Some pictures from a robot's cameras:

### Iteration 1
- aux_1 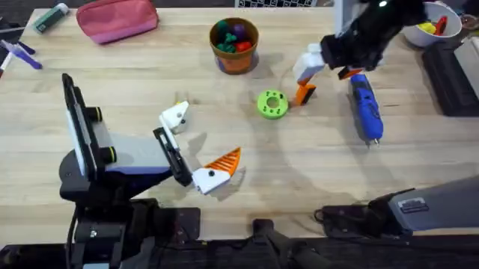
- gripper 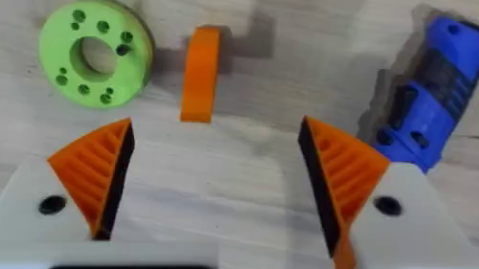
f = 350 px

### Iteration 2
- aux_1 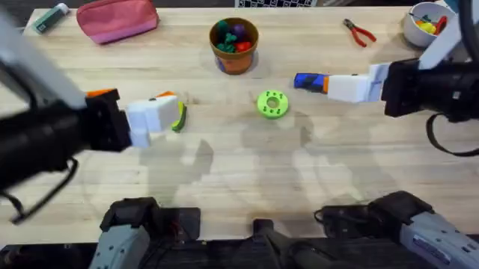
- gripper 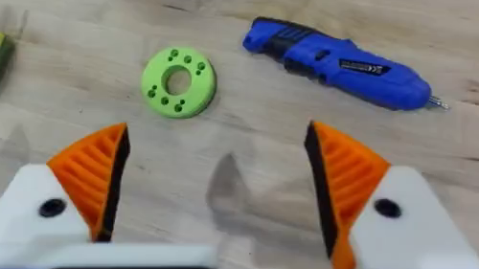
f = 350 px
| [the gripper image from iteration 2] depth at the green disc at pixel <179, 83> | 44cm |
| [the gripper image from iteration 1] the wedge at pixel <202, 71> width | 2cm |
